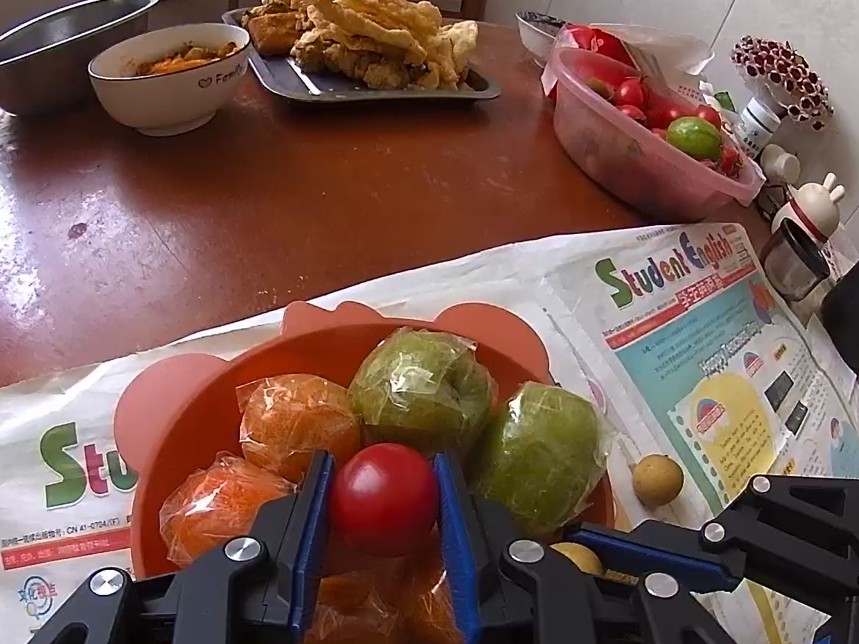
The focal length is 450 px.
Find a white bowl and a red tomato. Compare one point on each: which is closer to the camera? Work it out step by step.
White bowl: pixel (172, 103), depth ≈ 22.2 cm
Red tomato: pixel (384, 497), depth ≈ 10.2 cm
Depths: 10.2 < 22.2
Closer to the camera: red tomato
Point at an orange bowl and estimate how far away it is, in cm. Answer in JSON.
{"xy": [176, 414], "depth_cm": 13.0}
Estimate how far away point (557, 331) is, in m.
0.209
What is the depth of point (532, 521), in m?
0.122
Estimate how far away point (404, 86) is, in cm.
32.0
